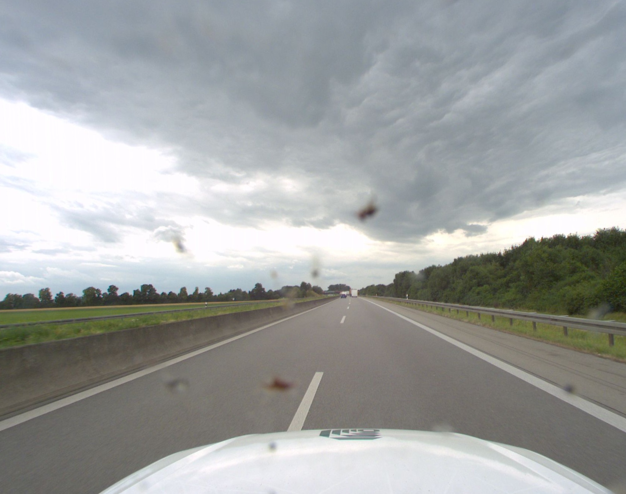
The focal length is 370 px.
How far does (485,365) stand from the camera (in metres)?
6.93

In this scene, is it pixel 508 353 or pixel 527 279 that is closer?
pixel 508 353

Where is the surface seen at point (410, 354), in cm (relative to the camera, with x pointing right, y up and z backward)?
(238, -257, -845)

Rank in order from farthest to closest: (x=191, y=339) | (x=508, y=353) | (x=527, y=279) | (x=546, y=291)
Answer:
(x=527, y=279)
(x=546, y=291)
(x=191, y=339)
(x=508, y=353)

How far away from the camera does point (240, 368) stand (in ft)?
25.0

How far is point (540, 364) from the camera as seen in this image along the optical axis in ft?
22.3

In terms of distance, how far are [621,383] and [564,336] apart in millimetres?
4848

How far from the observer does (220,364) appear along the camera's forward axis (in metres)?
8.04

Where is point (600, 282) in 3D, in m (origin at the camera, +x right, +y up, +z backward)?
(32.95, -3.92, -39.08)

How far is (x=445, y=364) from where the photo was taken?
7231mm

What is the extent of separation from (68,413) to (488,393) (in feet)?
19.1

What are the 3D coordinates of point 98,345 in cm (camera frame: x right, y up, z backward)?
(-406, -189, -721)

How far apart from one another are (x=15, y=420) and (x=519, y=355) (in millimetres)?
9111

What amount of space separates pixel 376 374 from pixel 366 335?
6391 mm

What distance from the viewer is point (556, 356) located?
7618 millimetres

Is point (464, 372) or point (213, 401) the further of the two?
point (464, 372)

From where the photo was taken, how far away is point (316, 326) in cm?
1666

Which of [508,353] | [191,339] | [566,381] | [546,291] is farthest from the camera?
[546,291]

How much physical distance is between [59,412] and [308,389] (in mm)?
3341

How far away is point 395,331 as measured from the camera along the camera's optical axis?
13.6 metres

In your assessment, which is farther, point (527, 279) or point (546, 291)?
point (527, 279)

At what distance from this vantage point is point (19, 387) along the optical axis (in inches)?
212

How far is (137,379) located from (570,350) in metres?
9.81
